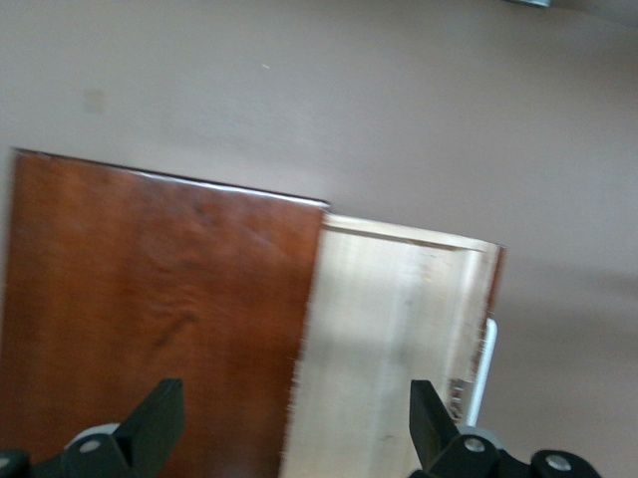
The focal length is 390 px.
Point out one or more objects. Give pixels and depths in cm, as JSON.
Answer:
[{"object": "drawer tray", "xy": [389, 340], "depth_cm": 44.1}]

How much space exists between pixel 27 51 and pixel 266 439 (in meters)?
0.553

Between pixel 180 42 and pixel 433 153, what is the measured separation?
363 mm

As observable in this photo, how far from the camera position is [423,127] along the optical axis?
52.1 cm

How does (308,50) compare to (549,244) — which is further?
(549,244)

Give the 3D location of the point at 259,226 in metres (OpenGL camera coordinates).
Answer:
(-0.052, 0.014, -0.321)

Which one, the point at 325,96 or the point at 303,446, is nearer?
the point at 303,446

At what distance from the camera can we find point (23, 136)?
1.653 feet

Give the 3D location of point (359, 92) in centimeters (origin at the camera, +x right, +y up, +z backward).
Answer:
(4.9, 20.1, -51.2)

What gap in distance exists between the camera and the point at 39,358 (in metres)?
0.327

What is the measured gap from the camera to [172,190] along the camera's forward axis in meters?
0.315

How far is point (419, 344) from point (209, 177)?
0.342 metres

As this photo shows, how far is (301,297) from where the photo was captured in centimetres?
33.0

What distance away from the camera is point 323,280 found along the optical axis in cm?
42.3

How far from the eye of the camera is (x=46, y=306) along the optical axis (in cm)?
32.2

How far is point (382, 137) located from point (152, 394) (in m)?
0.454

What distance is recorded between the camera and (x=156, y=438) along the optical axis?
0.128 meters

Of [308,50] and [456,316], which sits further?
[308,50]
